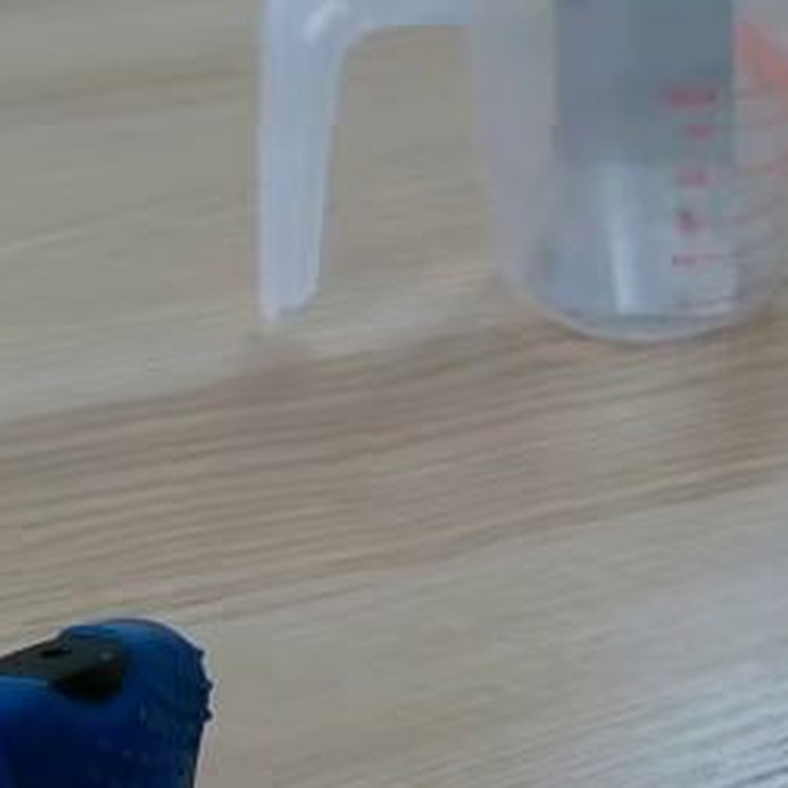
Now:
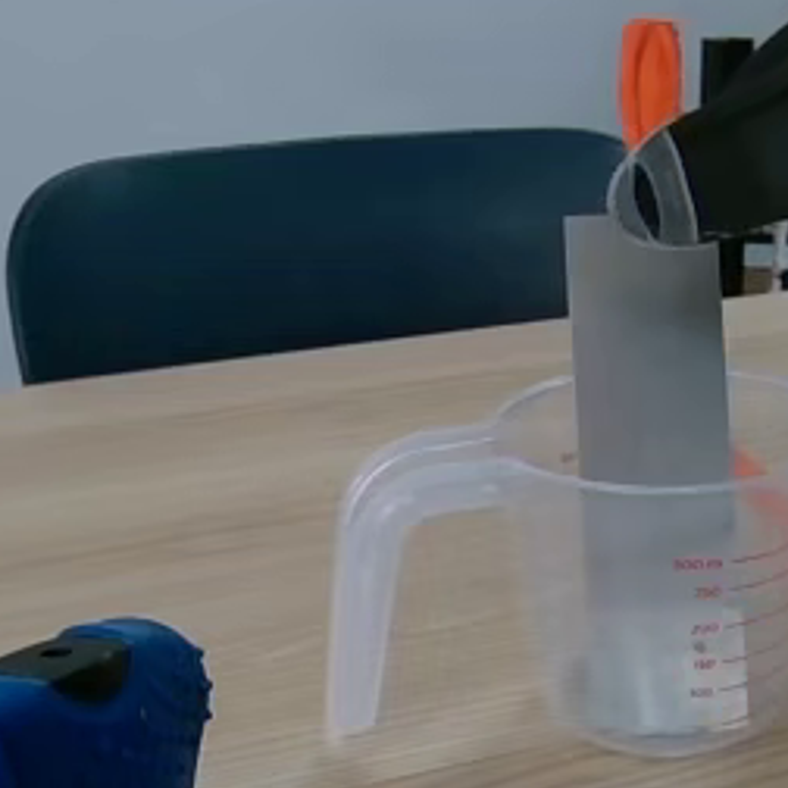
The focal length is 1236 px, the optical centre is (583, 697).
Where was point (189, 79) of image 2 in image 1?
out of view
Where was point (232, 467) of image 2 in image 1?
[150, 10]
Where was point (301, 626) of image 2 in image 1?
[232, 192]
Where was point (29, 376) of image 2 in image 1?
out of view
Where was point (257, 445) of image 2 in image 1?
out of view
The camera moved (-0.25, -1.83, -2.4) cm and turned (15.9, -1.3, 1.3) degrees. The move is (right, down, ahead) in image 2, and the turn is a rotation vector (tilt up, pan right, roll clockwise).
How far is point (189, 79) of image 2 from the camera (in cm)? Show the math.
Same point in image 1: out of view, so can't triangulate
Depth ≈ 128.5 cm
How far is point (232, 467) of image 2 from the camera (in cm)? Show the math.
Same point in image 1: (150, 10)
Lens distortion: too large to triangulate
Depth ≈ 53.2 cm
